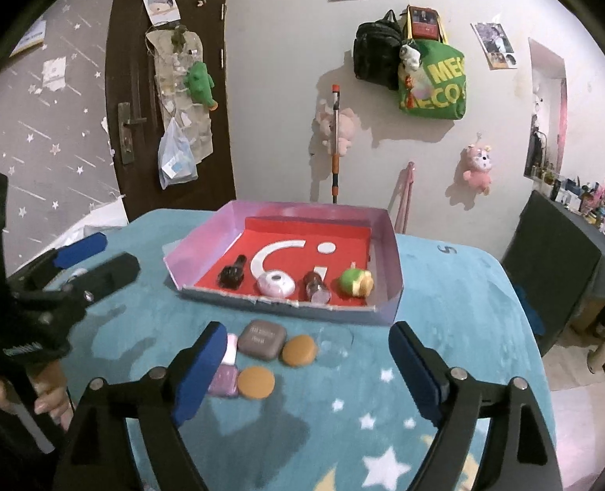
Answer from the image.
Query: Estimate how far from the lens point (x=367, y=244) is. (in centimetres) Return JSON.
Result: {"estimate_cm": 43}
